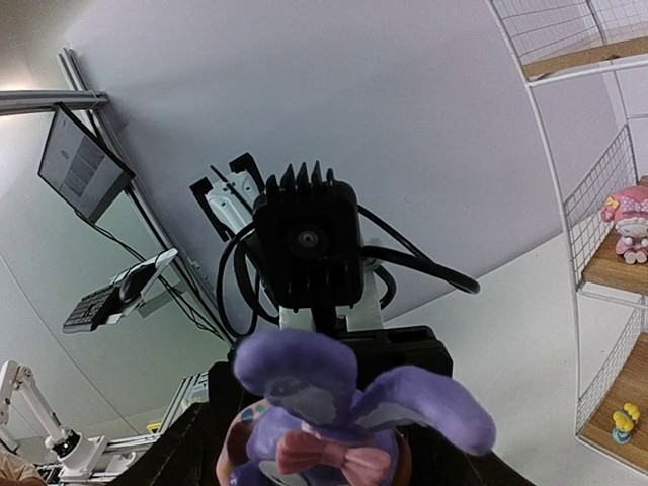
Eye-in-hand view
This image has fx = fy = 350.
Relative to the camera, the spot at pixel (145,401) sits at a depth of 54.2 in.
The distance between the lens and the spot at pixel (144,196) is 27.1 in.
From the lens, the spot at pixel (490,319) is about 22.8 in away.
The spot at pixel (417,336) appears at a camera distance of 6.0 in.
